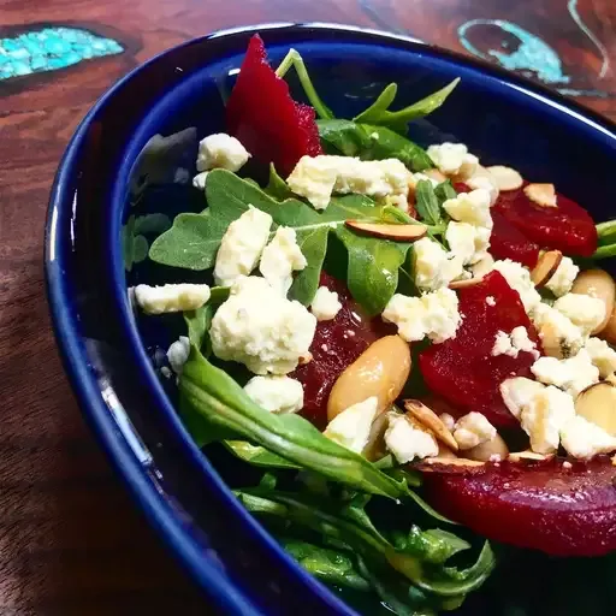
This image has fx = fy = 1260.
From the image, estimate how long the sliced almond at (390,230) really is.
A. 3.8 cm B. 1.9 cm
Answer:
B. 1.9 cm
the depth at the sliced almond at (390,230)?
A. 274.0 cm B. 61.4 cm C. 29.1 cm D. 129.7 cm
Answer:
C. 29.1 cm
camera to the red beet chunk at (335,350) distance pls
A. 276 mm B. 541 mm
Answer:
A. 276 mm
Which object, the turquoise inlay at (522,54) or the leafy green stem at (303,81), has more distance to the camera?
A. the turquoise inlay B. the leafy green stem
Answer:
A. the turquoise inlay
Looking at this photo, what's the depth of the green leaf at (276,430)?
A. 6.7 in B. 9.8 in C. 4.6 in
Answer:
B. 9.8 in
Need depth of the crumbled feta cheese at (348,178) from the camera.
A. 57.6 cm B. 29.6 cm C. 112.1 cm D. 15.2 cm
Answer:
B. 29.6 cm
